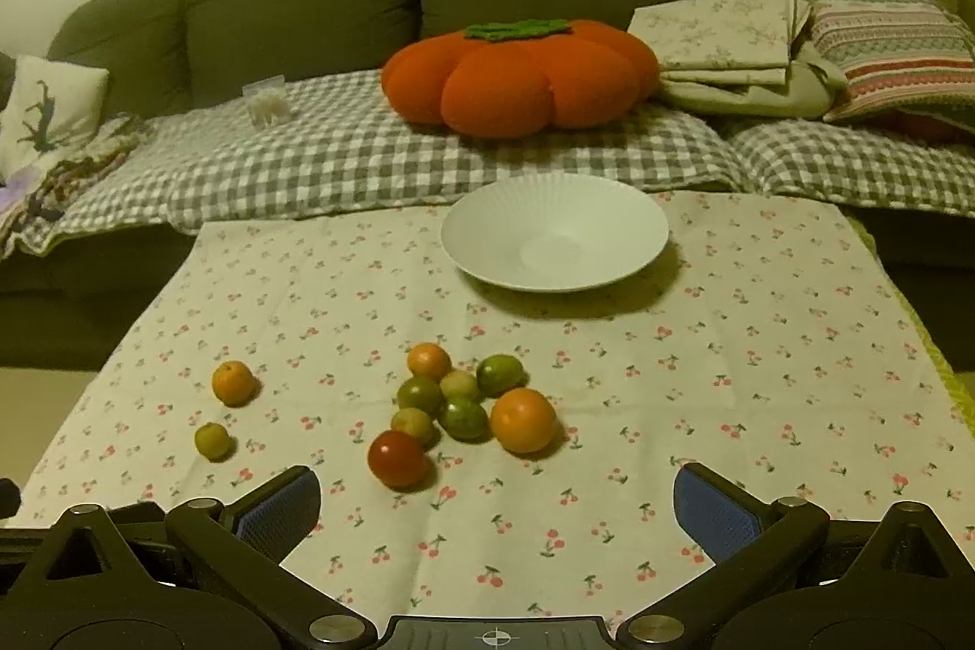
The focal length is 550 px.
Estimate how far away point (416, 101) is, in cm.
59.9
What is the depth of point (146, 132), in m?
0.948
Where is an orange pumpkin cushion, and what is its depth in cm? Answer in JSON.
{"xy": [483, 79], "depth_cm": 55.7}
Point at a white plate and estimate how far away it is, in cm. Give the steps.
Pixel: (560, 230)
Opposite edges: (440, 235), (668, 228)
Span in the image = √((668 - 440)² + (235 - 228)²) = 228 px
Actual span ≈ 20.9 cm
Distance = focal length · actual span / span in the image = 550 · 20.9 / 228 = 50.4 cm
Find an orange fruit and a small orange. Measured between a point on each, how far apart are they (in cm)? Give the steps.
Orange fruit: at (523, 422), depth ≈ 33.4 cm
Small orange: at (430, 359), depth ≈ 38.4 cm
Difference in the image plane ≈ 7.3 cm
Depth difference = 38.4 - 33.4 = 5.0 cm
Distance = √(difference in the image plane² + depth difference²) = √(7.3² + 5.0²) = 8.8 cm
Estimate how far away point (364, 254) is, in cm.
55.4
